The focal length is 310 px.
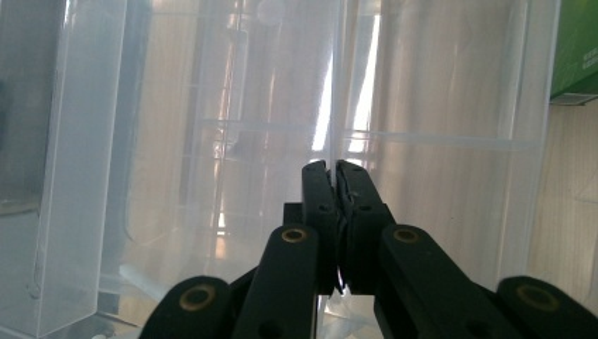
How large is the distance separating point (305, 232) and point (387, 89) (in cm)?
22.7

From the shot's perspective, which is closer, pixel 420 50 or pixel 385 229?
pixel 385 229

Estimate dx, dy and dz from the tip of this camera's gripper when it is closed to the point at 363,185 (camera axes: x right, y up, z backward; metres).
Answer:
(0.010, -0.003, 0.014)

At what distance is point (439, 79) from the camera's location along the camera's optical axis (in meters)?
0.26

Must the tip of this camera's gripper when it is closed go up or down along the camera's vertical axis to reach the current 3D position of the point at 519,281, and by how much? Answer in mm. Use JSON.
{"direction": "down", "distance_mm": 20}

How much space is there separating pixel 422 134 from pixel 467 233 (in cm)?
9.0

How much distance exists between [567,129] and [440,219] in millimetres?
116

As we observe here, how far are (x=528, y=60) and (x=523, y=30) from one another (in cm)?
2.4

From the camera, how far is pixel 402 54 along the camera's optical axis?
26.9cm

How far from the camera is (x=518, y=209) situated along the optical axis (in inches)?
9.58

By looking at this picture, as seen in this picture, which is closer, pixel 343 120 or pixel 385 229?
pixel 385 229

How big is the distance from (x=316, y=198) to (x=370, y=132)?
197mm

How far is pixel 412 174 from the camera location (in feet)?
0.88

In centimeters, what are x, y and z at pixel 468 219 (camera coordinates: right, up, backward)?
(14.1, -4.2, -25.3)

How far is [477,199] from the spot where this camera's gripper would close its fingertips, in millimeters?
198

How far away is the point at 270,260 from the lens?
6.6 centimetres

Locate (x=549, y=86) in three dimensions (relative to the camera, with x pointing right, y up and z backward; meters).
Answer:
(0.194, 0.064, -0.235)

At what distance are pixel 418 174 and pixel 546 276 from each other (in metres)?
0.12

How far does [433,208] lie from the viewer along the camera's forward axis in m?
0.26

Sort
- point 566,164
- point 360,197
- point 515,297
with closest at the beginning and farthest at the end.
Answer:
point 515,297 < point 360,197 < point 566,164

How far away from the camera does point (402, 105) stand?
26.9cm

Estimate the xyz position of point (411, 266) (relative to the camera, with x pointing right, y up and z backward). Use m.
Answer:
(0.023, -0.020, -0.063)

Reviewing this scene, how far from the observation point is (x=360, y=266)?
0.273ft

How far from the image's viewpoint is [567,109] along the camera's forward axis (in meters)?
0.23

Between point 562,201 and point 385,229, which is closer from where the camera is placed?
point 385,229

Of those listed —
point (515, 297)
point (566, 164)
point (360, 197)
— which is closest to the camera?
point (515, 297)

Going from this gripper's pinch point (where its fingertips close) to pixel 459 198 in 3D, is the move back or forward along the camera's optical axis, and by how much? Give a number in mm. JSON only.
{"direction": "forward", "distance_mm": 144}
